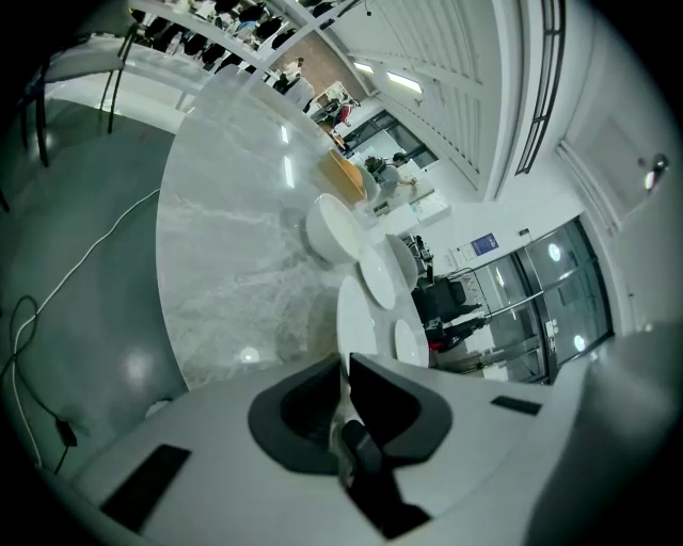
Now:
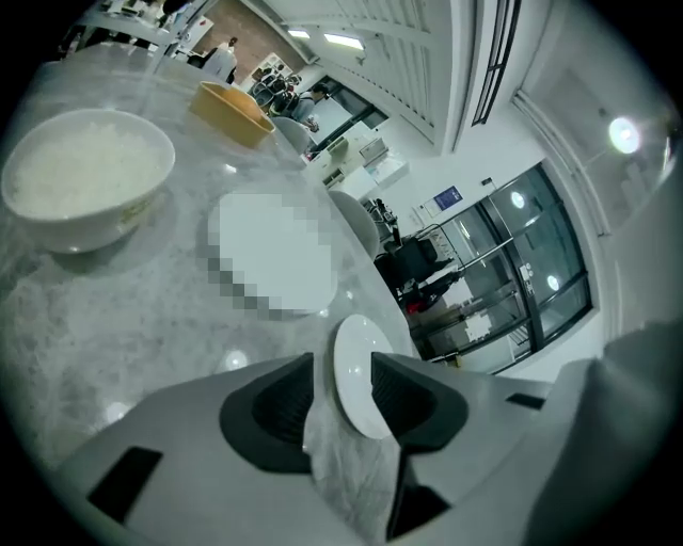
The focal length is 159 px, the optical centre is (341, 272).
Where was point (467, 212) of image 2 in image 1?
[503, 260]
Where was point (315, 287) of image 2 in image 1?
[388, 298]
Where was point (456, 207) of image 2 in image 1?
[491, 254]
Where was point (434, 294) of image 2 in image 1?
[457, 337]
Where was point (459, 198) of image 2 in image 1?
[495, 246]
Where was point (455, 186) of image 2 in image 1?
[492, 233]
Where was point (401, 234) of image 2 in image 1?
[435, 272]
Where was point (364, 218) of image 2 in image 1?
[409, 258]
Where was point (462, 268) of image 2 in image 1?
[489, 315]
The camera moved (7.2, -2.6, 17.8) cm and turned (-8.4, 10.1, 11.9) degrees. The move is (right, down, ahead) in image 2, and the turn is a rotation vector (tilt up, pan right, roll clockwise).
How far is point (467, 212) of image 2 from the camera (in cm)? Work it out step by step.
Same point in image 1: (503, 260)
Lens distortion: too large to triangulate
Depth ~ 238.1 cm
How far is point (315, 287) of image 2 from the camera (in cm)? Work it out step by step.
Same point in image 1: (388, 298)
Lens distortion: small
Without the rotation = (388, 298) rotated by (8.4, -10.1, -11.9) degrees = (360, 267)
Shift in x = 360 - 315 = 45 px
Pixels from centre = 360 - 341 = 19 px
Depth = (focal length * move right - pixels from centre * move ahead) / shift = (159 * 7.2 - 19 * 17.8) / 45 = (1144.8 - 338.2) / 45 = 806.6 / 45 = 17.9 cm
